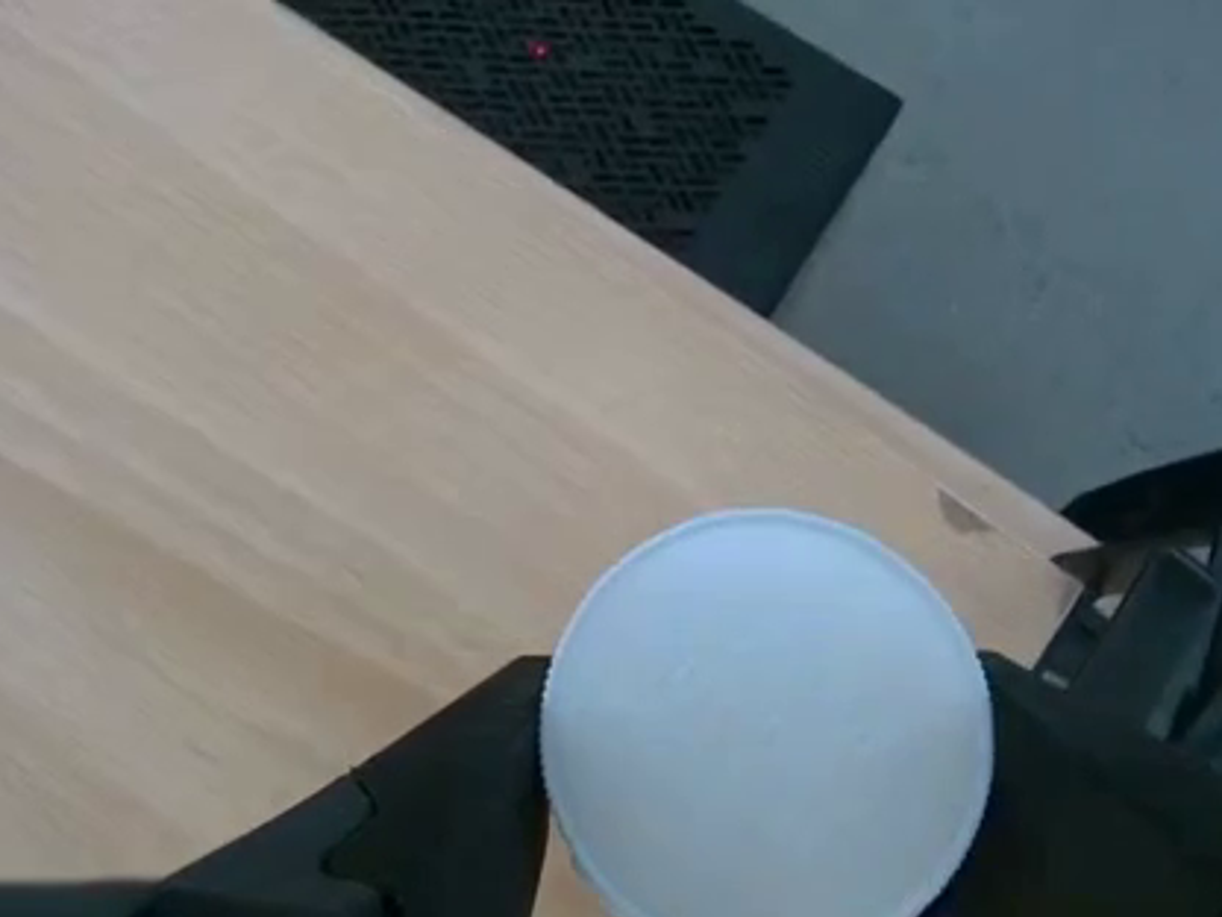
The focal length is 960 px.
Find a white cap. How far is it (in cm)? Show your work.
Position in the image: (765, 733)
Edge pixels: (541, 739), (991, 739)
Span in the image = 991 - 541 = 450 px
Actual span ≈ 4.3 cm
Distance = focal length × actual span / span in the image = 960 × 4.3 / 450 = 9.2 cm
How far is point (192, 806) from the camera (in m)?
0.150
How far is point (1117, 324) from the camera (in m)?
1.213
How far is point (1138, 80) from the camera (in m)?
1.255
